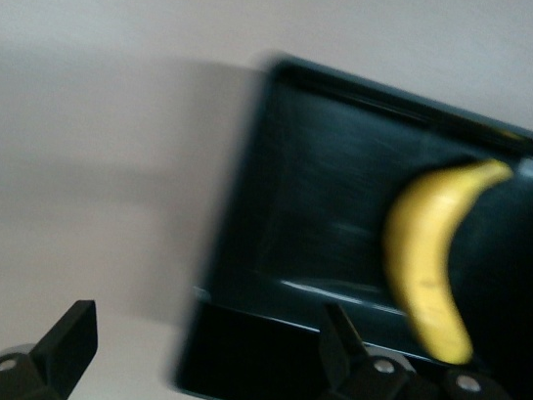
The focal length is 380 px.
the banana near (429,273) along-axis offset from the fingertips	143 mm
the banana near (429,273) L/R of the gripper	right
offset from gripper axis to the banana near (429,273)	right: 172 mm, down: 28 mm
